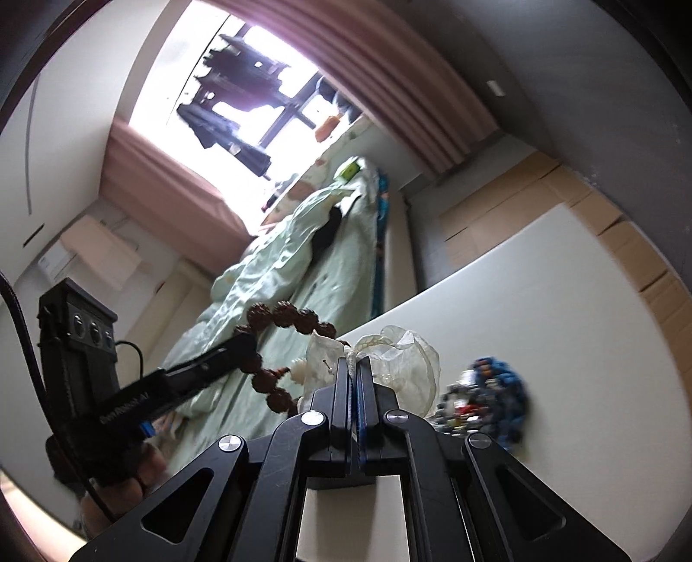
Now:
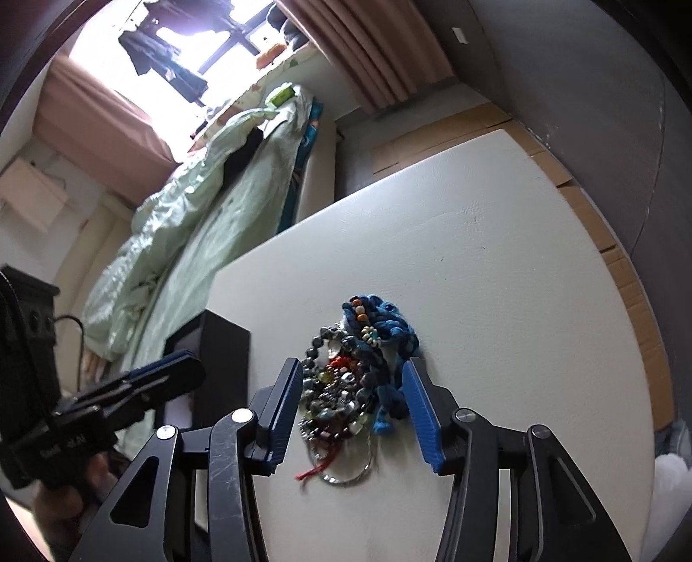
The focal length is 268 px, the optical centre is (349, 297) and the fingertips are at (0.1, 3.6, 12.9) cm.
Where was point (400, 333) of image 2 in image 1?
[512, 380]
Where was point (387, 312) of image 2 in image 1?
[500, 368]
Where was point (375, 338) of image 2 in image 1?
[496, 386]
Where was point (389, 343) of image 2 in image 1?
[505, 389]
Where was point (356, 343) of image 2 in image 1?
[482, 392]
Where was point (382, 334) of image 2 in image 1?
[501, 383]
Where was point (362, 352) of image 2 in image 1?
[485, 399]
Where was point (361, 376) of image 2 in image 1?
[485, 416]
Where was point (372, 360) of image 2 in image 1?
[494, 403]
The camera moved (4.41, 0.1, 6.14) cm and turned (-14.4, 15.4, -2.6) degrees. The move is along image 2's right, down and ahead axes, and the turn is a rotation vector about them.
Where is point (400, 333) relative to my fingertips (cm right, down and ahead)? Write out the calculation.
Same point in image 1: (512, 380)
Lens distortion: too large to triangulate
Estimated depth ≈ 15.2 cm
Right of the camera = (x − centre x) × depth / focal length = (400 − 349) × 15.2 / 268 = 2.9 cm
Down from the camera = (y − centre y) × depth / focal length = (333 − 297) × 15.2 / 268 = 2.0 cm
Offset = (right, down, depth) − fingertips = (2.9, 2.0, 15.2) − (0.1, 3.6, 12.9) = (2.8, -1.6, 2.3) cm
Between the fingers? no
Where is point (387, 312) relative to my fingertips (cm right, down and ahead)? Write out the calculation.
Same point in image 1: (500, 368)
Lens distortion: too large to triangulate
Estimated depth ≈ 16.7 cm
Right of the camera = (x − centre x) × depth / focal length = (387 − 349) × 16.7 / 268 = 2.4 cm
Down from the camera = (y − centre y) × depth / focal length = (312 − 297) × 16.7 / 268 = 0.9 cm
Offset = (right, down, depth) − fingertips = (2.4, 0.9, 16.7) − (0.1, 3.6, 12.9) = (2.3, -2.7, 3.8) cm
Between the fingers? no
